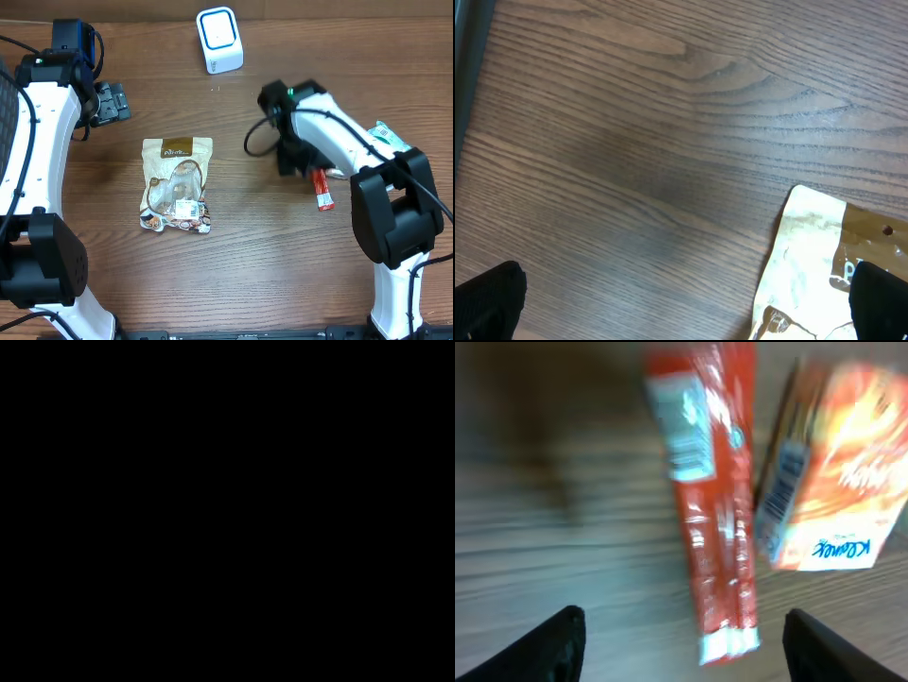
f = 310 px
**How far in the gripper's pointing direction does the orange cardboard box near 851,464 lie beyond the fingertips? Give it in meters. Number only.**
0.031

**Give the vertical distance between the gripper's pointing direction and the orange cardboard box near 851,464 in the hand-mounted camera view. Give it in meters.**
0.042 up

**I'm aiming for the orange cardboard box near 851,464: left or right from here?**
right

